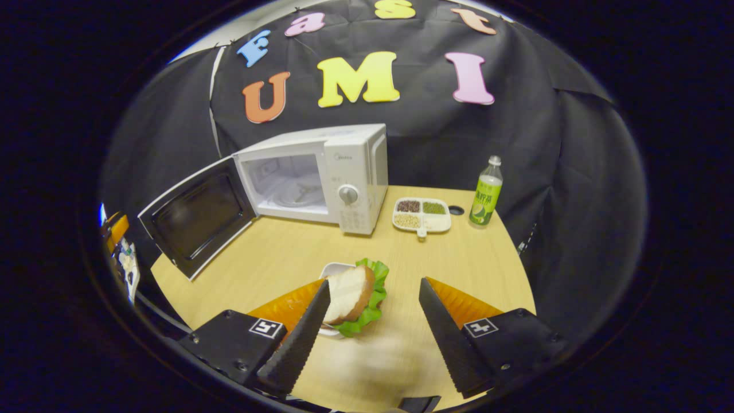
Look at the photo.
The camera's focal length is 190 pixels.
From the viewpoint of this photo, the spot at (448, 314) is 8.4 centimeters away.
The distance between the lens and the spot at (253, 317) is 6.6 centimeters.
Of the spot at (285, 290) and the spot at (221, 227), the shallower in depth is the spot at (285, 290).
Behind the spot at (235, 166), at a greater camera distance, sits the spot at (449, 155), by 27.3 centimeters.
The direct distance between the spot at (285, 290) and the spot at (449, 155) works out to 75.8 centimeters.
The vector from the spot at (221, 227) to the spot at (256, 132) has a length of 66.7 centimeters.
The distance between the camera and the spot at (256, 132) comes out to 75.6 centimeters.
